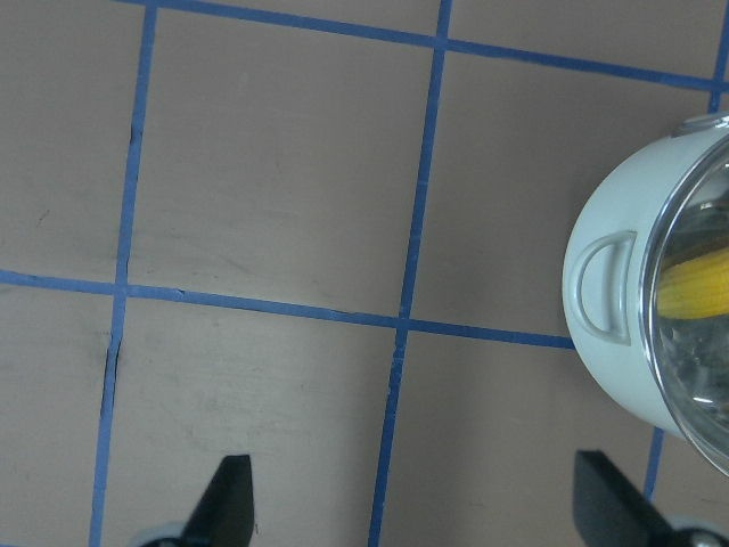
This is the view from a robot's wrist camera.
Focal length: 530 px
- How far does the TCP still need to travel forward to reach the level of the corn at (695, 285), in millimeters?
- Around 223 mm forward.
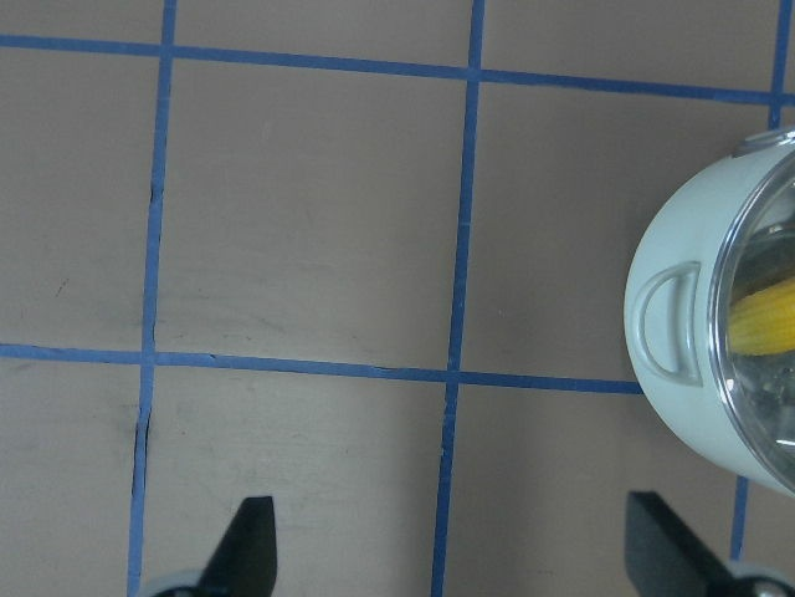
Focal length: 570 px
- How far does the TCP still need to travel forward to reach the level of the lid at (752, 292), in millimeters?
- Around 238 mm forward.
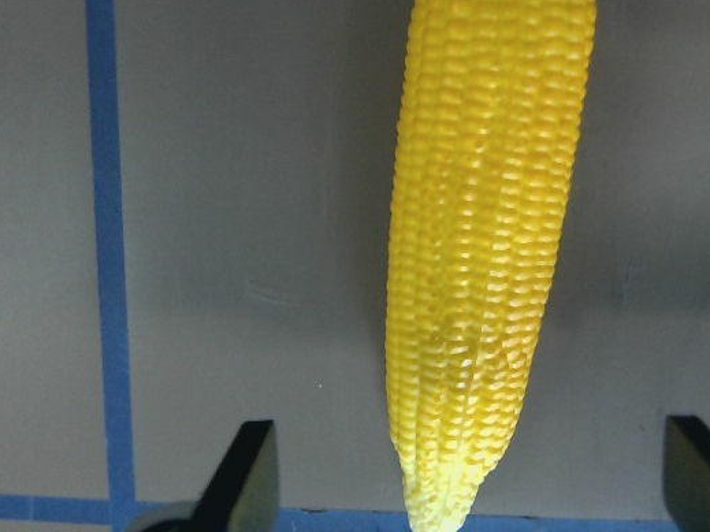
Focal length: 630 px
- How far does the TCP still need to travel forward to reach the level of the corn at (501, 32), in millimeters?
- Around 8 mm forward.
